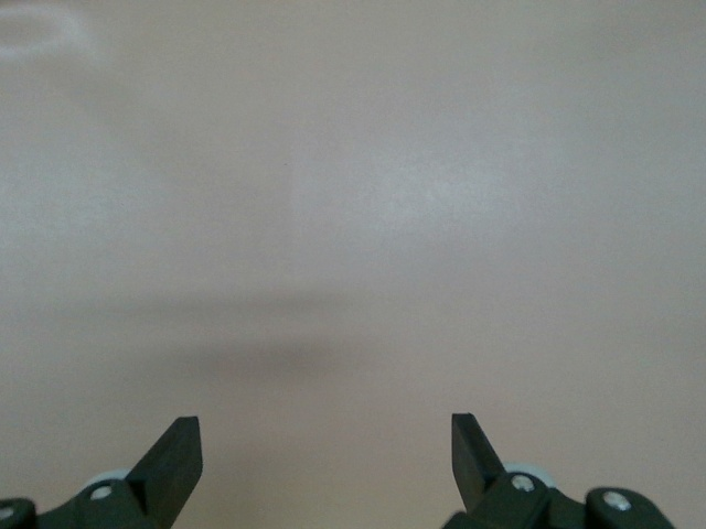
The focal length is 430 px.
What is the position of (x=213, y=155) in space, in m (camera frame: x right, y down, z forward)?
(-0.203, -0.158, 0.608)

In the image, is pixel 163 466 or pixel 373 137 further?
pixel 373 137

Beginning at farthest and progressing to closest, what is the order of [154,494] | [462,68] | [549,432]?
[549,432] → [462,68] → [154,494]

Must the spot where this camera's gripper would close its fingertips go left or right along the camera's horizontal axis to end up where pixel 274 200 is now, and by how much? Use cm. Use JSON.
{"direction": "left", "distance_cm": 10.6}

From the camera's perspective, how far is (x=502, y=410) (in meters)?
0.633

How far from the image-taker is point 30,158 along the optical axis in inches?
24.11

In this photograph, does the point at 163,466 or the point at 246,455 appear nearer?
the point at 163,466

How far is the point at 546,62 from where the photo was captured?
591mm

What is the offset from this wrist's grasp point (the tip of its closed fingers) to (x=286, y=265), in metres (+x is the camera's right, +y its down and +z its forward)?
(-0.090, -0.061, 0.456)

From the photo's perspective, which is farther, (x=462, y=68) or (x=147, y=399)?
(x=147, y=399)

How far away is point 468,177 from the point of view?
0.606 meters

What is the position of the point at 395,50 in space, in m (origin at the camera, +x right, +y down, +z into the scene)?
(0.056, -0.302, 0.593)

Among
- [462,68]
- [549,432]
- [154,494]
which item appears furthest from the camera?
[549,432]

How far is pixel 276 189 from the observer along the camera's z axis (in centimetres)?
61.1

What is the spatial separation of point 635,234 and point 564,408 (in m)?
0.275

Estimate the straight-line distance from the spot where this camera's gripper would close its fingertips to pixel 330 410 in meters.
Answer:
0.499

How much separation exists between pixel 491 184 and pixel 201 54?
45.0cm

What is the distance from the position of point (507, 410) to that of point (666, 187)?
39.3cm

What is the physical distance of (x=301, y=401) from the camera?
0.637 metres

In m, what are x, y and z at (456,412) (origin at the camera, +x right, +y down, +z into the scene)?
(0.150, 0.218, 0.634)

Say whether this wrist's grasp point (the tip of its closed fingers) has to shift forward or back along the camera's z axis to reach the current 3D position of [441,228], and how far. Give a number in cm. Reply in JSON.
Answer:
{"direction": "forward", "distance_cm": 44.9}

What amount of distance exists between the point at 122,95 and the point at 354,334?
47.8 cm

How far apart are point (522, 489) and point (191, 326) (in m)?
0.600

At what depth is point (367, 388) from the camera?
0.633 m

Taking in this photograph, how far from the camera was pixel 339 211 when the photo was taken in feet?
2.009

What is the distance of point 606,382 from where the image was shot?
627 mm

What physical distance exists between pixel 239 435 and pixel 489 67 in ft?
2.125
